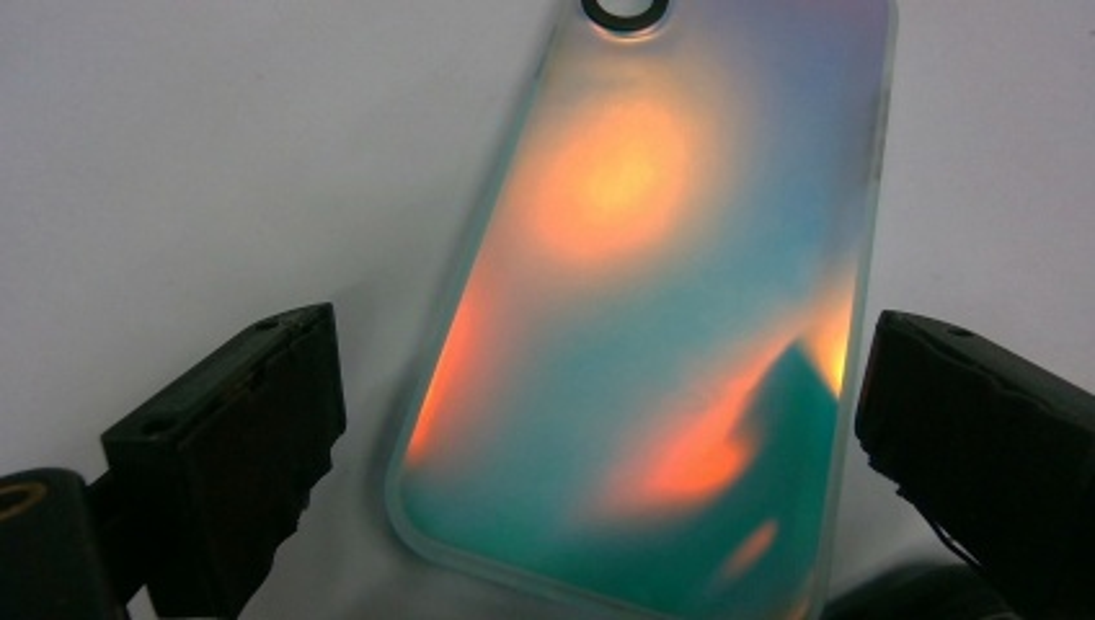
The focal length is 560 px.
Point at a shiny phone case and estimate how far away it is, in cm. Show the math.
Position in the image: (646, 321)
Edge pixels: (452, 264), (858, 325)
Size in pixels = √((858 - 452)² + (325 - 264)²) = 411 px
Real size ≈ 8.3 cm
Depth = focal length · real size / size in pixels = 560 · 8.3 / 411 = 11.3 cm
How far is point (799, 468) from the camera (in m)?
0.104
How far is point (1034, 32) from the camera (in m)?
0.137
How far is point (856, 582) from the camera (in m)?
0.098
